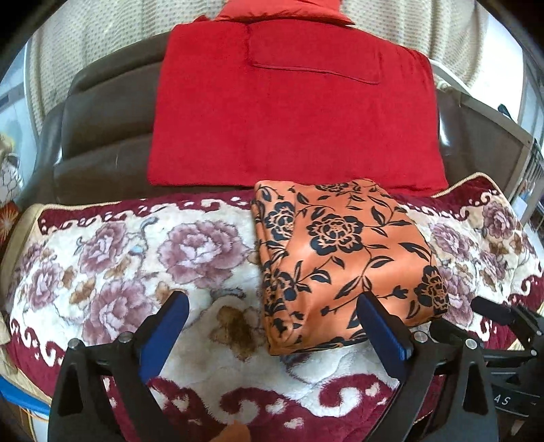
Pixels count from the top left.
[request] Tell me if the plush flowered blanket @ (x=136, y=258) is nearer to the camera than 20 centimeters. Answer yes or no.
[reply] no
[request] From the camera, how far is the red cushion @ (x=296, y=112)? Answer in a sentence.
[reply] The range from the camera to the red cushion @ (x=296, y=112) is 44.2 centimeters.
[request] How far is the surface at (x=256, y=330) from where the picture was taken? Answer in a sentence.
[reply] The z-distance from the camera to the surface at (x=256, y=330) is 23.8 centimeters.
